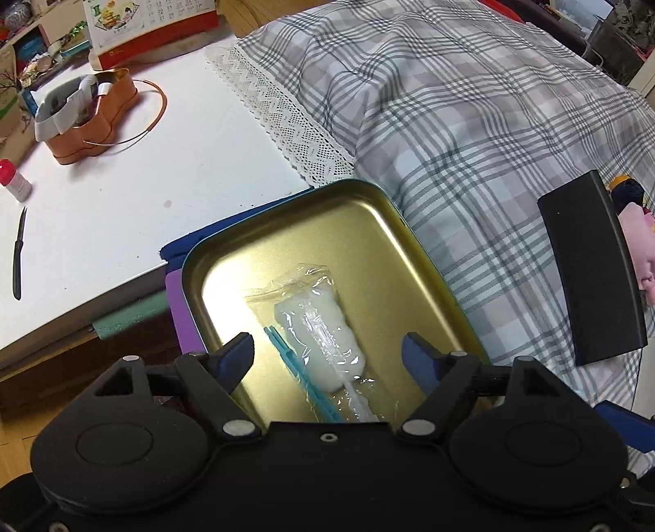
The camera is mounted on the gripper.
Distance (the surface at (554, 266), the surface at (283, 292)) (inches)	9.7
depth of the surface at (193, 78) (inches)	15.6
the surface at (554, 266) depth from viewpoint (inches)	8.6
distance camera to the surface at (283, 292) (inches)	10.4
the surface at (441, 510) camera range (inches)	1.4
depth at the surface at (82, 133) (inches)	11.2
the surface at (119, 316) range from camera (inches)	11.7
